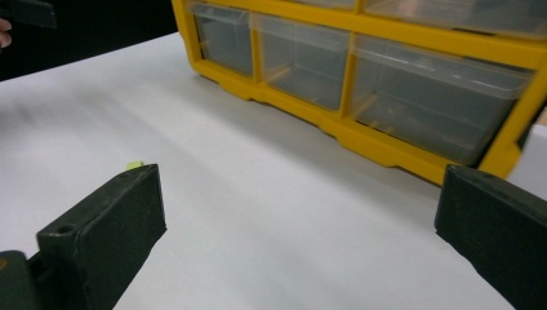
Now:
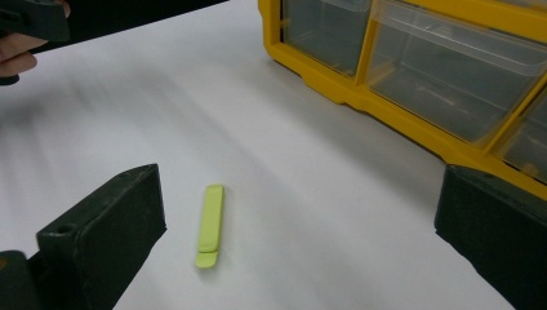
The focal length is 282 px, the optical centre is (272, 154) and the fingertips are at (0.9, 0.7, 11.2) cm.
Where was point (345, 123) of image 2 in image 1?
[250, 113]
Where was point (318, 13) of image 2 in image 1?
[232, 35]
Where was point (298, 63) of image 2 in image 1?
[216, 74]
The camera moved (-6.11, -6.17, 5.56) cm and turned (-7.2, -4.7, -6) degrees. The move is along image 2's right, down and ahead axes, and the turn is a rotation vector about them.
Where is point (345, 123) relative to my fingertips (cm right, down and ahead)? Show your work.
Same point in image 1: (250, 113)
Lens distortion: small
Without the rotation = (250, 113) rotated by (7.2, 4.7, 6) degrees = (279, 75)
Shift in x = 279 - 345 = -66 px
Pixels from centre = 279 - 272 = 7 px
Depth = (focal length * move right - pixels from centre * move ahead) / shift = (282 * (-6.11) - 7 * 5.56) / (-66) = (-1723.02 - 38.92) / (-66) = -1761.94 / (-66) = 26.7 cm
Right of the camera = (x - centre x) * depth / focal length = (345 - 272) * 26.7 / 282 = 6.9 cm
Down from the camera = (y - centre y) * depth / focal length = (123 - 154) * 26.7 / 282 = -2.9 cm
From the fingertips = (right, down, depth) - fingertips = (6.9, -2.9, 26.7) - (0.9, 0.7, 11.2) = (6.0, -3.6, 15.5) cm
Is that point where the fingertips would close? no
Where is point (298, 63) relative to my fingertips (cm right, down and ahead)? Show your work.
Same point in image 1: (216, 74)
Lens distortion: small
Without the rotation = (216, 74) rotated by (7.2, 4.7, 6) degrees = (248, 31)
Shift in x = 248 - 298 = -50 px
Pixels from centre = 248 - 272 = -24 px
Depth = (focal length * move right - pixels from centre * move ahead) / shift = (282 * (-6.11) - (-24) * 5.56) / (-50) = (-1723.02 - (-133.44)) / (-50) = -1589.58 / (-50) = 31.8 cm
Right of the camera = (x - centre x) * depth / focal length = (298 - 272) * 31.8 / 282 = 2.9 cm
Down from the camera = (y - centre y) * depth / focal length = (63 - 154) * 31.8 / 282 = -10.3 cm
From the fingertips = (right, down, depth) - fingertips = (2.9, -10.3, 31.8) - (0.9, 0.7, 11.2) = (2.0, -11.0, 20.6) cm
Is that point where the fingertips would close? no
